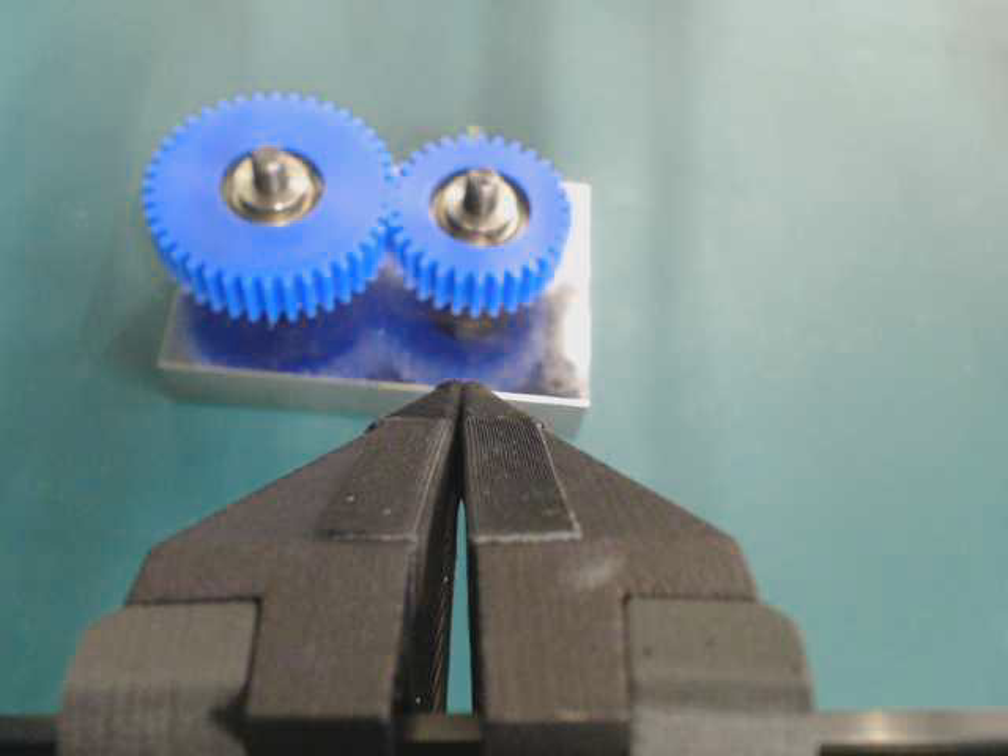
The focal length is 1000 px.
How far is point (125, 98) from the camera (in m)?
0.425
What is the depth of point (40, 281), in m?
0.376
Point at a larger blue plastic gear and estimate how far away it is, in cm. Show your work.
Pixel: (265, 203)
Endpoints: (144, 208), (386, 208)
Apparent span = 386 - 144 = 242 px
True span: about 7.7 cm
Depth = focal length * true span / apparent span = 1000 * 7.7 / 242 = 31.8 cm
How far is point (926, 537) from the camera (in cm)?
35.0
